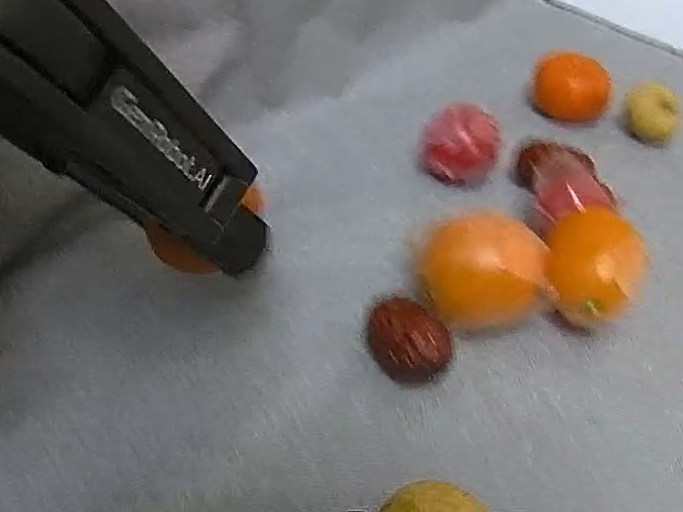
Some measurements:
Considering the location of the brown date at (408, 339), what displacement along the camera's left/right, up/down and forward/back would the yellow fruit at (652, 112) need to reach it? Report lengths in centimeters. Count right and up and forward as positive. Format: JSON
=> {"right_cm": -10.6, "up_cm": -10.7, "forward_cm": -9.1}
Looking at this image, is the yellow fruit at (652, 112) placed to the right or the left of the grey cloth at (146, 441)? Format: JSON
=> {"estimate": "right"}
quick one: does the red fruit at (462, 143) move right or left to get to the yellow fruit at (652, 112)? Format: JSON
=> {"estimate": "right"}
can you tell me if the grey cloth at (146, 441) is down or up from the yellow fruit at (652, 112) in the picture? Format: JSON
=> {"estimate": "down"}
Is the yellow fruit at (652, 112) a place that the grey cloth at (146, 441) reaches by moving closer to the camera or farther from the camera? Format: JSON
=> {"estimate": "farther"}
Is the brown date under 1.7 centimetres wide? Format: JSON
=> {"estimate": false}
